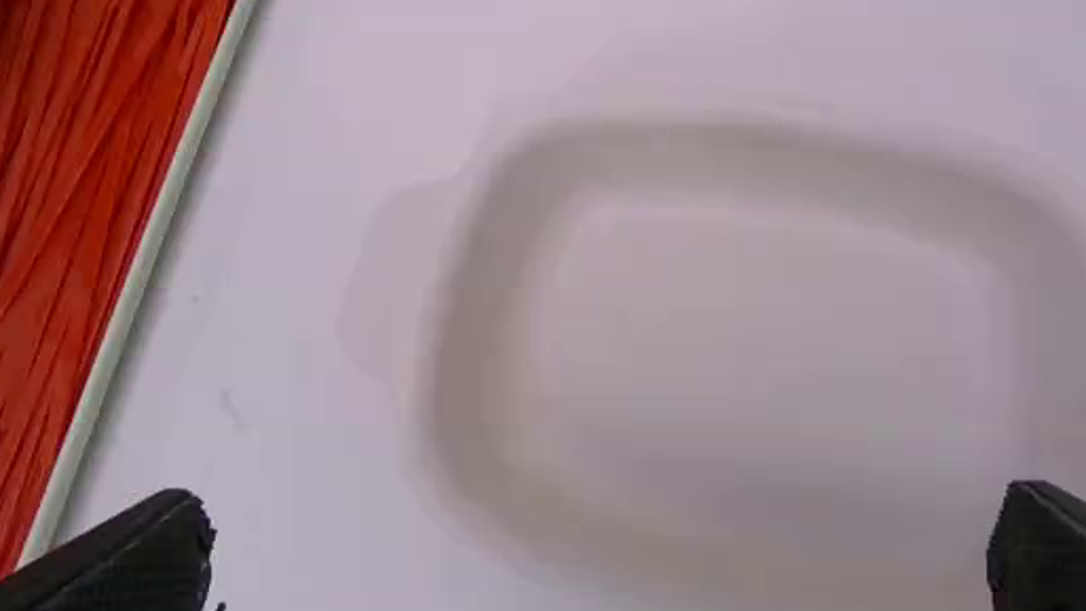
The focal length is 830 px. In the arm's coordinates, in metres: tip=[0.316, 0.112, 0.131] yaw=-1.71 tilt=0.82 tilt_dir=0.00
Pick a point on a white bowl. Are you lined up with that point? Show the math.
White bowl: pixel (768, 328)
Going straight down, the gripper lands at: (688, 536)
Error right in the picture ~ 0.028 m
Error up in the picture ~ 0.061 m
Picture right, in the arm's axes = (cos(yaw), sin(yaw)) = (cos(-1.71), sin(-1.71)) = (-0.139, -0.990)
Picture up, in the arm's axes = (-sin(yaw), cos(yaw)) = (0.990, -0.139)
Move = error right * picture right + error up * picture up = 0.028 * (-0.139, -0.990) + 0.061 * (0.990, -0.139) = (0.056, -0.036) m
New position = tip + move = (0.316, 0.112) + (0.056, -0.036) = (0.372, 0.076) m
Distance to move = sqrt(0.056**2 + (-0.036)**2) = 0.067 m
Lined up (within 0.02 m)? 0.067 >= 0.02, so no
